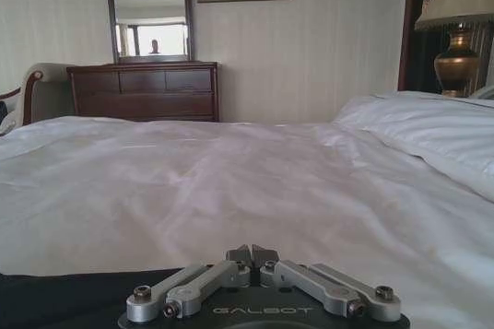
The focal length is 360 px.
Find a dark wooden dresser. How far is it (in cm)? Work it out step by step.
Position in the image: (141, 91)
Edge pixels: (73, 91), (217, 91)
Size in pixels = 217 - 73 = 144 px
Physical size: about 112.4 cm
Distance from the camera = focal length * physical size / size in pixels = 360 * 112.4 / 144 = 281.0 cm
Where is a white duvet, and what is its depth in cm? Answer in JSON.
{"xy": [64, 195], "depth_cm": 51.5}
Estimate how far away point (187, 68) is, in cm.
273.2
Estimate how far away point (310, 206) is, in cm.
46.1
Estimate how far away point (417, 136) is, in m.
0.74
